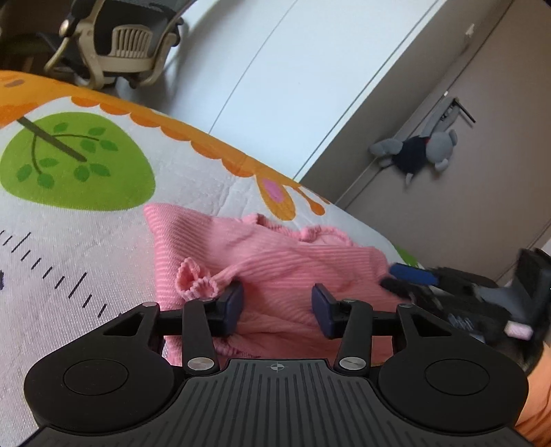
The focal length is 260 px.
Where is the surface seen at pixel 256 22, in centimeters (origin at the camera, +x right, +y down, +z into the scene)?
(-6.6, -69.6, 66.9)

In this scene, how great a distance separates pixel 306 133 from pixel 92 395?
70.6 cm

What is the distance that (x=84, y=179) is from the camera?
0.16 meters

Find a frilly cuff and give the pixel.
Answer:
[194,279]

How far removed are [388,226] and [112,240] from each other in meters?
1.09

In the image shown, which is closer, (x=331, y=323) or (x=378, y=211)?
(x=331, y=323)

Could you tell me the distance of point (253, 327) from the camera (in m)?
0.13

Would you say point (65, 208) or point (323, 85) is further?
point (323, 85)

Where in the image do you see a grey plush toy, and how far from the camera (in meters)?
[418, 152], 0.843 meters

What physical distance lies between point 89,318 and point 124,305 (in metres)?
0.02

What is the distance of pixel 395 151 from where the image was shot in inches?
34.25

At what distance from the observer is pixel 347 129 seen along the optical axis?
642 mm

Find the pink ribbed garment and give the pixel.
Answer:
[275, 254]

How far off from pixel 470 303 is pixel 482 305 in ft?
0.06

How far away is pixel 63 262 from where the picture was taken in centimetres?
11.0

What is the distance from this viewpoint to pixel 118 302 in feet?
0.39

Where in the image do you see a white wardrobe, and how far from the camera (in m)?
(310,68), 0.616 m

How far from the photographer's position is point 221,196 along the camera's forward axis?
23.9 centimetres

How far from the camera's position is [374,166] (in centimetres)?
104.0

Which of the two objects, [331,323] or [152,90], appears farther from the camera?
[152,90]

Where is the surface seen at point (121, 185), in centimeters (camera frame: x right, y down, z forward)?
(-12.3, -3.3, 17.7)

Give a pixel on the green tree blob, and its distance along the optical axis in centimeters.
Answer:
(74, 161), 15.9 centimeters

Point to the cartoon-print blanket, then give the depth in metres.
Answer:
(103,220), 0.148 metres
